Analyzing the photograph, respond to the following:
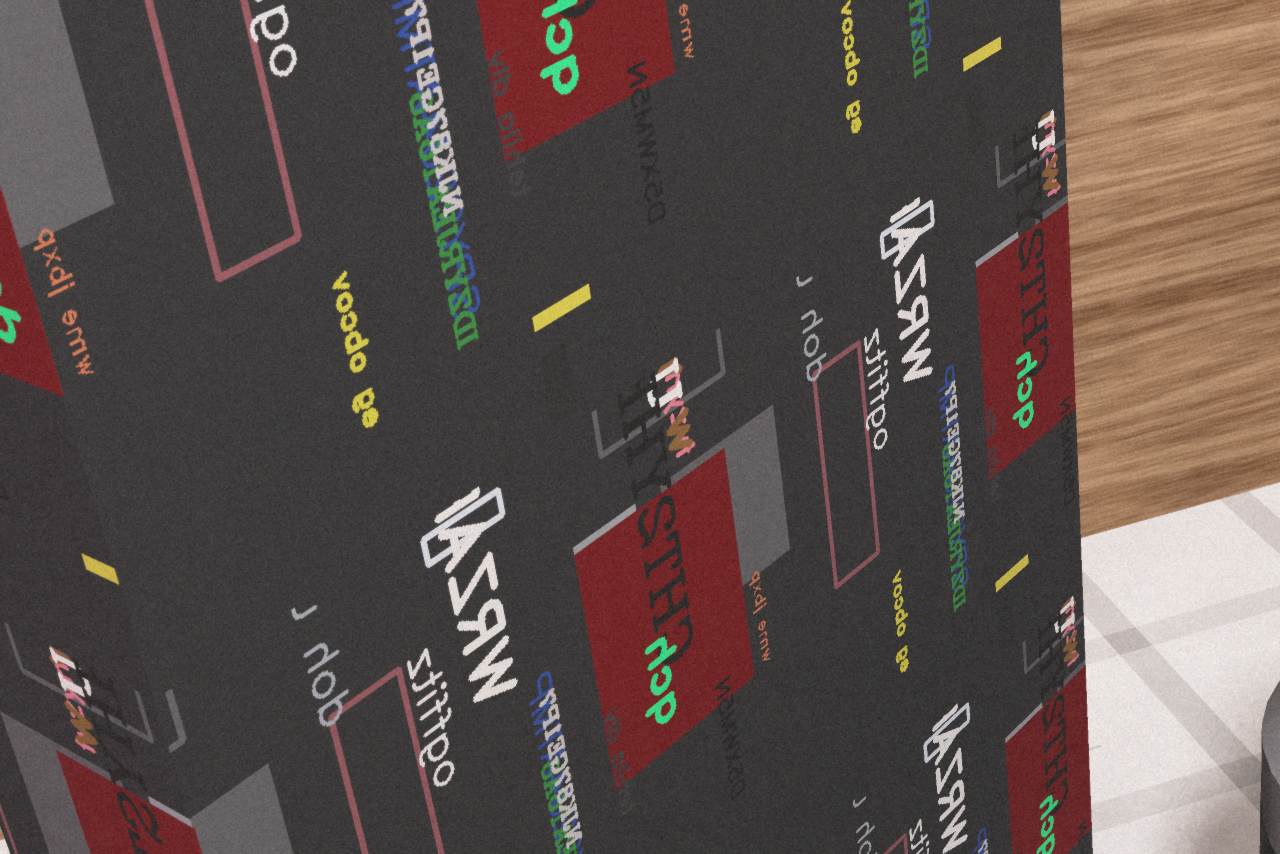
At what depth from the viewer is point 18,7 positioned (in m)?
0.200

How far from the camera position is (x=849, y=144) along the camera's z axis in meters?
0.306

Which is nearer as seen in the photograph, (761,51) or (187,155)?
(187,155)

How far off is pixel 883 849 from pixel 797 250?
0.116 meters

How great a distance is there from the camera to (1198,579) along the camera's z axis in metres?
0.521

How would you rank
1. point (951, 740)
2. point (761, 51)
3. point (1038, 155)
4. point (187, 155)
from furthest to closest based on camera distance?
1. point (951, 740)
2. point (1038, 155)
3. point (761, 51)
4. point (187, 155)

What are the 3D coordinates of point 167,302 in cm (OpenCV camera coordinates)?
(-4.9, -1.3, 22.1)

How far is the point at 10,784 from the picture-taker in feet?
0.898

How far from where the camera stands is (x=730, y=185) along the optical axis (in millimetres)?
287

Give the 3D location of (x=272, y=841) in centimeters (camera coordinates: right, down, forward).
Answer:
(-4.4, 4.9, 25.1)

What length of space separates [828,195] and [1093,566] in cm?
25.2

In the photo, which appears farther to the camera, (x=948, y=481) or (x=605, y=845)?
(x=948, y=481)

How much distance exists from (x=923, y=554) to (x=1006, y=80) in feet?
0.256

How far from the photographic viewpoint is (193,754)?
0.238 meters

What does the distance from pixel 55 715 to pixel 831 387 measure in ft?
0.409

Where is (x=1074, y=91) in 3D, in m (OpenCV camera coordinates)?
(0.135, -0.104, 0.655)

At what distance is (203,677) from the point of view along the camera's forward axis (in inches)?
9.32

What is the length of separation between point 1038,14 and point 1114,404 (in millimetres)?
392

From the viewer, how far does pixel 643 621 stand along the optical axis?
29.6 centimetres

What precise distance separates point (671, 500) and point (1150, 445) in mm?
463

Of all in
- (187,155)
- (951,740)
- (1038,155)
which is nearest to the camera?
(187,155)

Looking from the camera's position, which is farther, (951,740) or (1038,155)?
(951,740)

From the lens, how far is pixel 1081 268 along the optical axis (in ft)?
2.246
